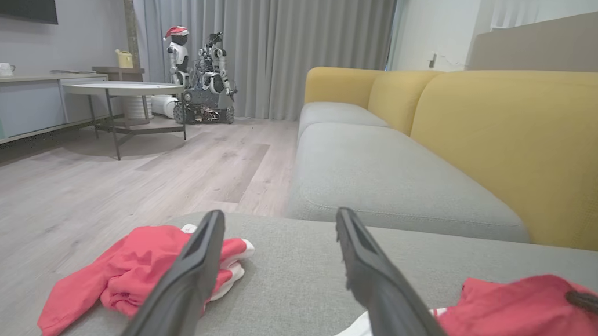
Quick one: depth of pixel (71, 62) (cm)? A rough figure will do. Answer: That's 244 centimeters.
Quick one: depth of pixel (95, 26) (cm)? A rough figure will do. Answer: That's 271 centimeters.
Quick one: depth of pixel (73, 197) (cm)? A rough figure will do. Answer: That's 128 centimeters.
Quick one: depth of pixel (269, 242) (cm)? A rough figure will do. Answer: That's 42 centimeters.
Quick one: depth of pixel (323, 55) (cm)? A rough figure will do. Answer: That's 371 centimeters.
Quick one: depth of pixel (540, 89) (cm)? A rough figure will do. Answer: That's 80 centimeters.
